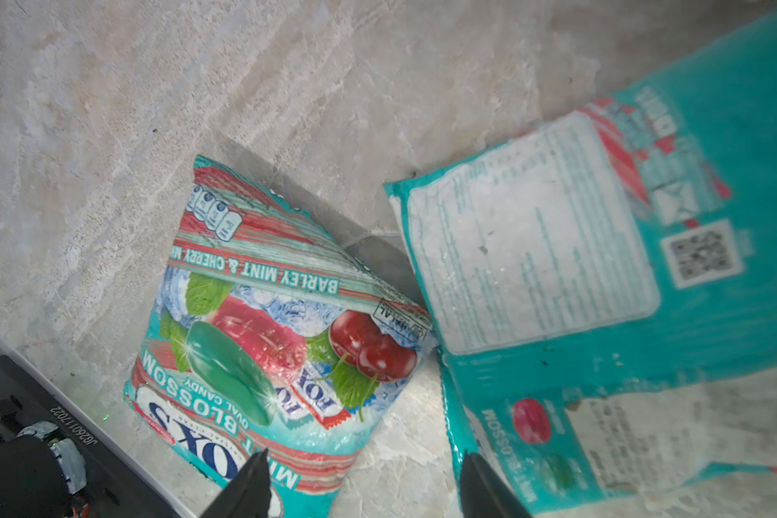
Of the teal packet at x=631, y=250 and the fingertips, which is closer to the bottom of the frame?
The fingertips
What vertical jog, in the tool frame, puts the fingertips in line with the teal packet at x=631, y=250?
Up: 0.059 meters
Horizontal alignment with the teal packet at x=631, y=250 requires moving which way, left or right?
Right
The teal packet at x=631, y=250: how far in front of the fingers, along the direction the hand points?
0.014 meters
